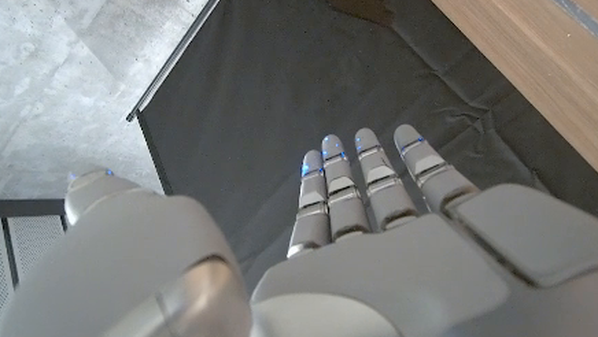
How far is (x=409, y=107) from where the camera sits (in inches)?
25.27

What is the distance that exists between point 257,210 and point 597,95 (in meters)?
0.676

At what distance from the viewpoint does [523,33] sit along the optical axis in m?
0.404

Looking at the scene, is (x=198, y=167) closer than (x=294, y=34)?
No

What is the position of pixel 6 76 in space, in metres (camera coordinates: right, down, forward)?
(-0.836, -0.244, 0.875)

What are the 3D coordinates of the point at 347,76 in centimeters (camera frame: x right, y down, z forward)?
(11.6, -20.2, 71.8)

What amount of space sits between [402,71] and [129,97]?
0.990 metres

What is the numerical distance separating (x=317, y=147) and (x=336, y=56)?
208mm

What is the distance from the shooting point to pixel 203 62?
96.5cm

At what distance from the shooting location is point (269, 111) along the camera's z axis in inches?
32.33

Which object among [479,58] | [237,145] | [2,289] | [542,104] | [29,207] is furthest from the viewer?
[29,207]

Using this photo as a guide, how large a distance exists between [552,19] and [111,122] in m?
1.328

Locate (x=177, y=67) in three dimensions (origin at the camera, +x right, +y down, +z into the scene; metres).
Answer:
(-0.408, -0.313, 1.026)

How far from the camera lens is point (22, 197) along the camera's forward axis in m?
1.248

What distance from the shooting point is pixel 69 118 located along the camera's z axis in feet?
3.568

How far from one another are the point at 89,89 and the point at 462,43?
1127mm

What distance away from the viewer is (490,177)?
1.829ft

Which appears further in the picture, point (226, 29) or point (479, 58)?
point (226, 29)

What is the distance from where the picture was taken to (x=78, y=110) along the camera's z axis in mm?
1080

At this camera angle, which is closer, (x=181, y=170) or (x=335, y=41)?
(x=335, y=41)

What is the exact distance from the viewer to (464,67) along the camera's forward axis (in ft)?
1.948

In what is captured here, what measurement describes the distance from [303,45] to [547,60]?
52.8 centimetres

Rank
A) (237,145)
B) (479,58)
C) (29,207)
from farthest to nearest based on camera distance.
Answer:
(29,207) → (237,145) → (479,58)
